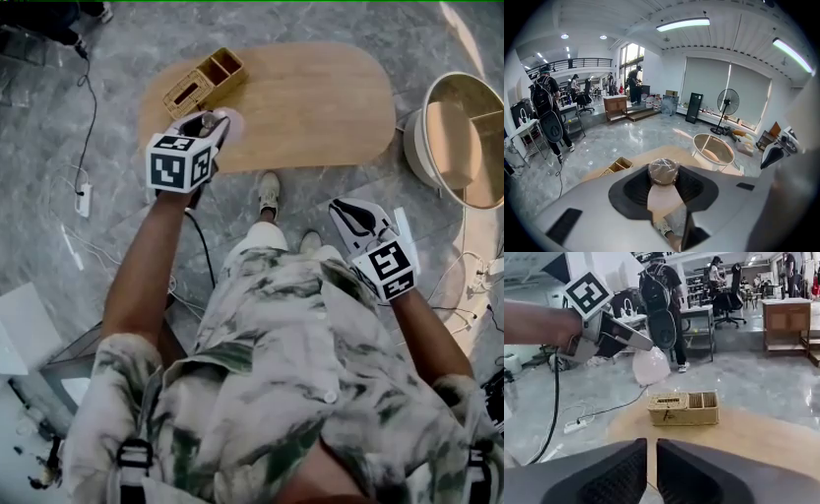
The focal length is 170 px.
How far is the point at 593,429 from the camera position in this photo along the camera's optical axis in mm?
1618

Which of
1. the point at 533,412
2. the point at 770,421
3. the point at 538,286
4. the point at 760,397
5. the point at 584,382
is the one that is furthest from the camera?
the point at 538,286

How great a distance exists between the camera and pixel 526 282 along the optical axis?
13.677ft

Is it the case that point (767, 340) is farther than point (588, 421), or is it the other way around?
point (767, 340)

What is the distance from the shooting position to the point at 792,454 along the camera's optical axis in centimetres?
51.0

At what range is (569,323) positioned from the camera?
0.266 meters

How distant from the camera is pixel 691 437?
71.6 centimetres

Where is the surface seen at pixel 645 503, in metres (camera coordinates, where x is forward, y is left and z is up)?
(0.930, 0.094, -0.776)

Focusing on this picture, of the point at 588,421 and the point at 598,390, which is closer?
the point at 588,421

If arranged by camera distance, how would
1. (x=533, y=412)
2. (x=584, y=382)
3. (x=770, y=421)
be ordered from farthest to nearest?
(x=584, y=382), (x=533, y=412), (x=770, y=421)

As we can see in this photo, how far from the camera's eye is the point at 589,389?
245.5 centimetres

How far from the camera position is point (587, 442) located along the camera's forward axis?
146.8 centimetres

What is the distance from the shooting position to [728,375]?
2.091 m

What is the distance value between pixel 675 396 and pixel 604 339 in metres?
0.579

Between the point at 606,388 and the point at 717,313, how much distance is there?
105.05 inches

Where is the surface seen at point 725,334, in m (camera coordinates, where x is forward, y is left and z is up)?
(2.741, -1.095, 0.738)

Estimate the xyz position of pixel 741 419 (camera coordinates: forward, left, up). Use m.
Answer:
(0.735, -0.360, -0.195)

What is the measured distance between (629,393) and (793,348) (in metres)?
2.419

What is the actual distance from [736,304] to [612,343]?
3.196 metres

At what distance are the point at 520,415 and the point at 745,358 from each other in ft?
11.464

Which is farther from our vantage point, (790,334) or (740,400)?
(790,334)

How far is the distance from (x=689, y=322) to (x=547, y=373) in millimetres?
3501

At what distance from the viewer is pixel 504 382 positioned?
364.4 cm
